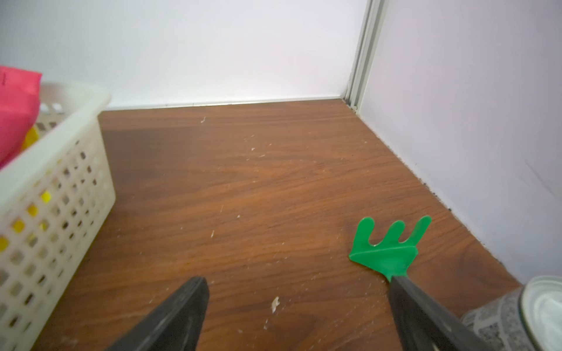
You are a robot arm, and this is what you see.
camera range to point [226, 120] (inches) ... 15.4
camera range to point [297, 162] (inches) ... 12.0
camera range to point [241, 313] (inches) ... 6.3
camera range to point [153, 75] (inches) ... 14.5
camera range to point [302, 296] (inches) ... 6.8
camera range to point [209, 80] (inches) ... 15.6
